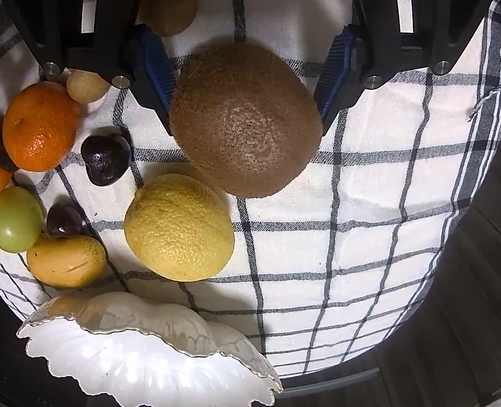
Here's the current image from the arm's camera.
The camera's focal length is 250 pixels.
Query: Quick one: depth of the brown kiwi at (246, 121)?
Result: Roughly 7.8 centimeters
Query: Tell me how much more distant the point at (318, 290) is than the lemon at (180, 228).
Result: Roughly 10.5 centimeters
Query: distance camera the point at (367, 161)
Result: Roughly 14.4 centimeters
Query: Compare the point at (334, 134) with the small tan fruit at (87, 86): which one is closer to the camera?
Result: The small tan fruit at (87, 86)
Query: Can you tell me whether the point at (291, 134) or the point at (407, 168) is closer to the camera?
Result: The point at (291, 134)
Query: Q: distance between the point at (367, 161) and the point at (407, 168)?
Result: Roughly 3.4 centimeters
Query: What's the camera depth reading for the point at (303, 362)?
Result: Roughly 31.9 centimeters
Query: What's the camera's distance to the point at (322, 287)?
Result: Roughly 21.0 centimeters
